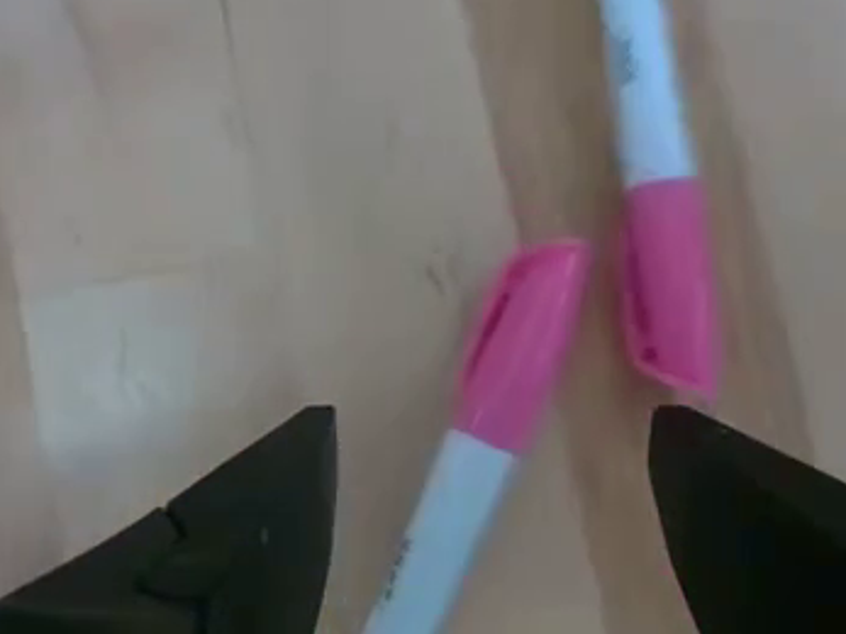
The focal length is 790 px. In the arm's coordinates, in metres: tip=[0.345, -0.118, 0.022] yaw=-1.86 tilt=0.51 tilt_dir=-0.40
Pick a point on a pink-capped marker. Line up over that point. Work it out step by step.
Pink-capped marker: pixel (518, 342)
Spot straight below the gripper: (481, 445)
Offset right in the image ~ 0.007 m
Offset up in the image ~ 0.018 m
Image right, in the arm's axes = (cos(yaw), sin(yaw)) = (cos(-1.86), sin(-1.86)) = (-0.285, -0.958)
Image up, in the arm's axes = (-sin(yaw), cos(yaw)) = (0.958, -0.285)
Move = offset right * image right + offset up * image up = 0.007 * (-0.285, -0.958) + 0.018 * (0.958, -0.285) = (0.015, -0.012) m
Goal = tip + move = (0.345, -0.118) + (0.015, -0.012) = (0.360, -0.130) m
Distance to move = sqrt(0.015**2 + (-0.012)**2) = 0.019 m
Lined up to begin with (within 0.02 m)? 0.019 < 0.02, so yes
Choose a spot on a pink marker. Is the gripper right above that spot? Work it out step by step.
Pink marker: pixel (671, 301)
Spot straight below the gripper: (481, 445)
Offset right in the image ~ 0.034 m
Offset up in the image ~ 0.025 m
Image right, in the arm's axes = (cos(yaw), sin(yaw)) = (cos(-1.86), sin(-1.86)) = (-0.285, -0.958)
Image up, in the arm's axes = (-sin(yaw), cos(yaw)) = (0.958, -0.285)
Move = offset right * image right + offset up * image up = 0.034 * (-0.285, -0.958) + 0.025 * (0.958, -0.285) = (0.014, -0.040) m
Goal = tip + move = (0.345, -0.118) + (0.014, -0.040) = (0.359, -0.158) m
Distance to move = sqrt(0.014**2 + (-0.040)**2) = 0.042 m
Lined up (within 0.02 m)? 0.042 >= 0.02, so no
